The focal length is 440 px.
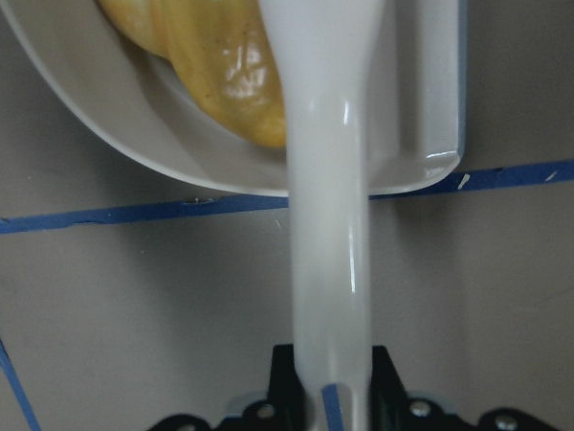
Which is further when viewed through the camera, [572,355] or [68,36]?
[572,355]

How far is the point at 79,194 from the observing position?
25.9cm

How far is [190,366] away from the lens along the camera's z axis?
0.29m

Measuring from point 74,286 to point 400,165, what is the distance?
0.22 meters

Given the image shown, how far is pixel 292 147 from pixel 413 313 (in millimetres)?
153

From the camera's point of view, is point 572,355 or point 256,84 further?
point 572,355

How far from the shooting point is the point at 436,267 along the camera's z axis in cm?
22.6

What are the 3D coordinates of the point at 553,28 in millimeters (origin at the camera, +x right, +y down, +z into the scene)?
(108, -76, 177)

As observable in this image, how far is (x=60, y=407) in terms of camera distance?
0.33m

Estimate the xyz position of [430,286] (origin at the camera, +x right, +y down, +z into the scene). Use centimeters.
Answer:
(7.5, 3.7, 23.1)

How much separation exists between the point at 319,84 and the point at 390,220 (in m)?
0.12

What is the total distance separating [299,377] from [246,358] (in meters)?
0.15

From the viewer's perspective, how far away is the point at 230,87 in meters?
0.17

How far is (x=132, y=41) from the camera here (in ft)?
0.65

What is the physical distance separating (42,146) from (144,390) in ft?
0.56

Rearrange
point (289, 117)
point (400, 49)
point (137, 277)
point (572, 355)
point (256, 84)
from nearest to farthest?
point (289, 117)
point (256, 84)
point (400, 49)
point (572, 355)
point (137, 277)

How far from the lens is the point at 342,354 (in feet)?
0.41

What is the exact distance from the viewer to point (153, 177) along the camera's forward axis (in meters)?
0.24

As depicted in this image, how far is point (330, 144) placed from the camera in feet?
0.38

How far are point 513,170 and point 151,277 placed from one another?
0.20m

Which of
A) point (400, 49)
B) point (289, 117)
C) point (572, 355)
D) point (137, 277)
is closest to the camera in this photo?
point (289, 117)

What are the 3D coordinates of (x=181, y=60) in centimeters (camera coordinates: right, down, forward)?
(-4.1, -6.0, 17.2)

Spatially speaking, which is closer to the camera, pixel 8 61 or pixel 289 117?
pixel 289 117
